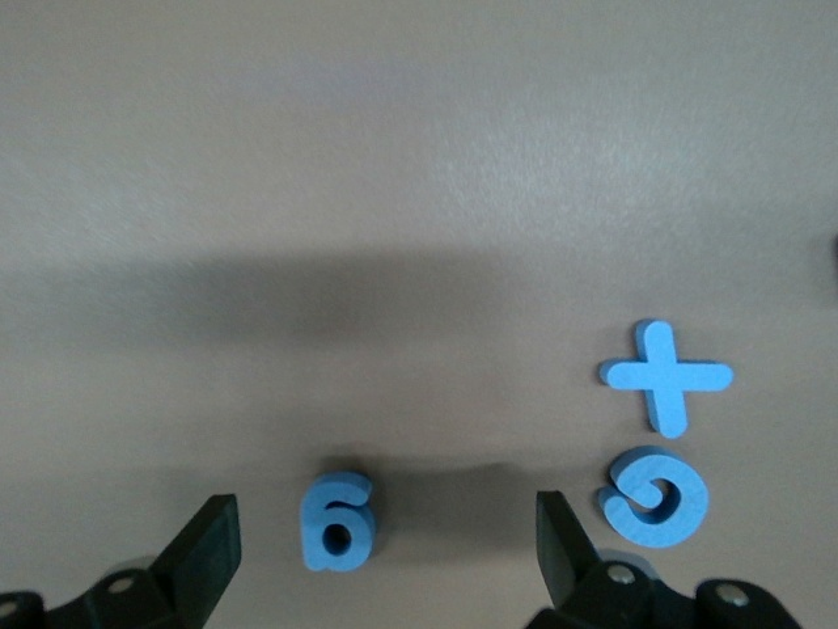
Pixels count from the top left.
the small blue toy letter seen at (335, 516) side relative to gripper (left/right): left
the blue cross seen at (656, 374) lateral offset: right 8.3 cm
